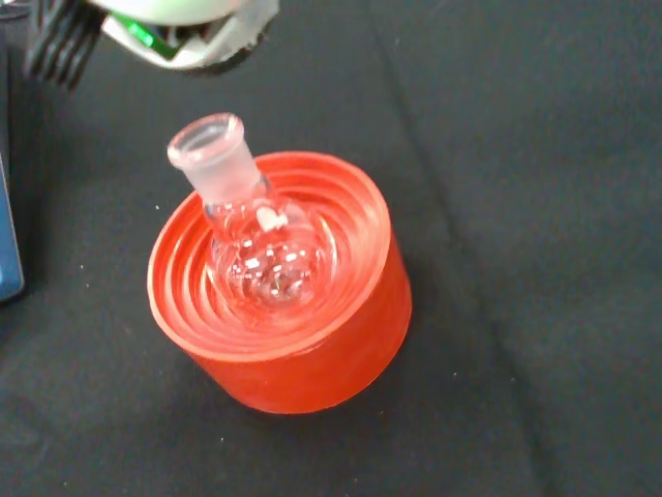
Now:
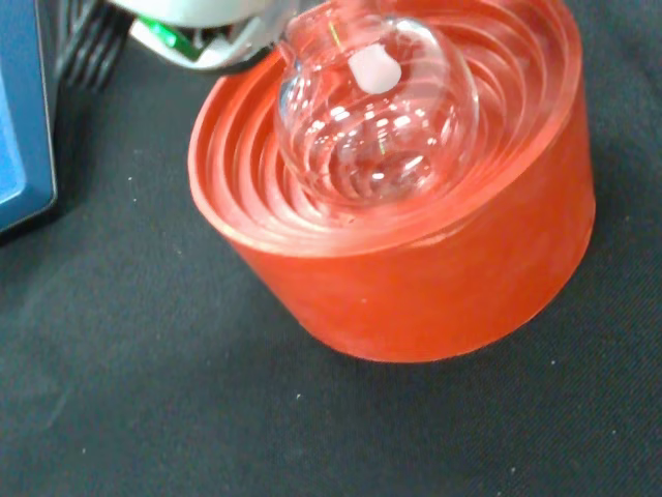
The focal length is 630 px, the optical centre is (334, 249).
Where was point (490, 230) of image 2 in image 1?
[339, 342]
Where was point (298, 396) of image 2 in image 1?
[221, 439]
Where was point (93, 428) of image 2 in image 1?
[71, 467]
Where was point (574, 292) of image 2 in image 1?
[396, 365]
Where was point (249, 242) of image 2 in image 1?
[192, 349]
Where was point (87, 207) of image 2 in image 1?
[47, 291]
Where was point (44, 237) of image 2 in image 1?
[12, 315]
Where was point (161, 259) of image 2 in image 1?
[114, 336]
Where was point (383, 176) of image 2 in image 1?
[278, 292]
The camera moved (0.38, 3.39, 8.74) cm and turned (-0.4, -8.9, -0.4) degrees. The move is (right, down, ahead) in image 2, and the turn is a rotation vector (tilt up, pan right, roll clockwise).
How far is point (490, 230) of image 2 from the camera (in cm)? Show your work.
In image 1: (339, 342)
Lens distortion: small
Without the rotation = (339, 342) rotated by (0.4, 8.9, 0.4) degrees = (437, 339)
Disparity in y = 339 - 230 = 109 px
Pixels from centre = 339 - 249 = 90 px
Depth = (focal length · move down - pixels from centre · move ahead) / disparity = (630 · 3.39 - 90 · 8.74) / 109 = (2135.7 - 786.6) / 109 = 1349.1 / 109 = 12.4 cm
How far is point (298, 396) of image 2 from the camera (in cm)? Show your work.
In image 1: (221, 439)
Lens distortion: small
Without the rotation = (221, 439) rotated by (0.4, 8.9, 0.4) degrees = (319, 431)
Disparity in y = 431 - 396 = 35 px
Pixels from centre = 431 - 249 = 182 px
Depth = (focal length · move down - pixels from centre · move ahead) / disparity = (630 · 3.39 - 182 · 8.74) / 35 = (2135.7 - 1590.68) / 35 = 545.02 / 35 = 15.6 cm
